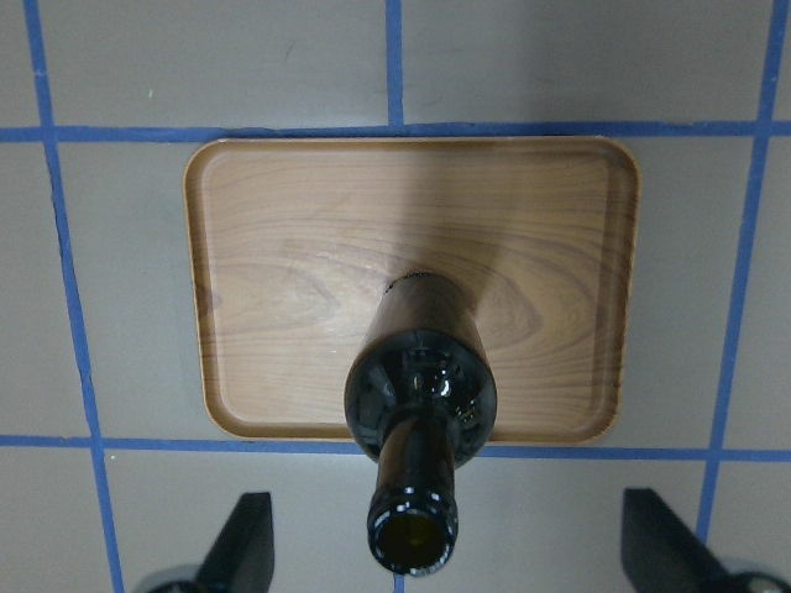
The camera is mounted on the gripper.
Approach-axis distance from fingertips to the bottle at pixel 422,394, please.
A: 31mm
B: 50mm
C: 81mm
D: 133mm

C

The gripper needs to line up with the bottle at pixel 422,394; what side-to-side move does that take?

left 3mm

